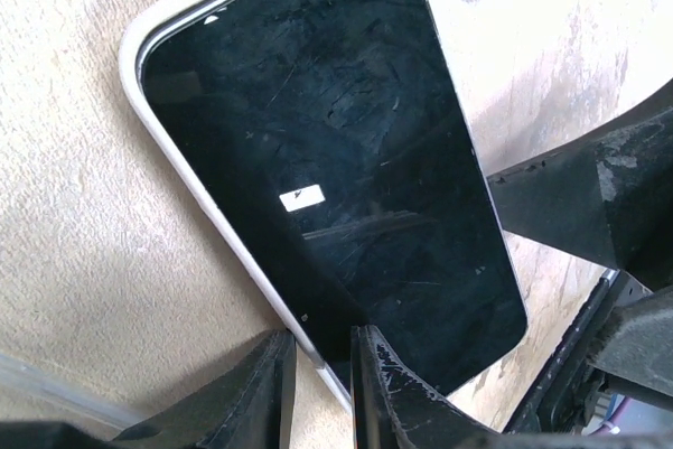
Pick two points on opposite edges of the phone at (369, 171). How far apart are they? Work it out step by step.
True span ≈ 7.5 cm
Edges: (214, 223), (470, 139)
Span in the image = √((470 - 214)² + (223 - 139)²) = 269 px
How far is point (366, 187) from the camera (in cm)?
12.8
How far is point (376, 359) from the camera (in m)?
0.11
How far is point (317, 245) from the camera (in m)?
0.13
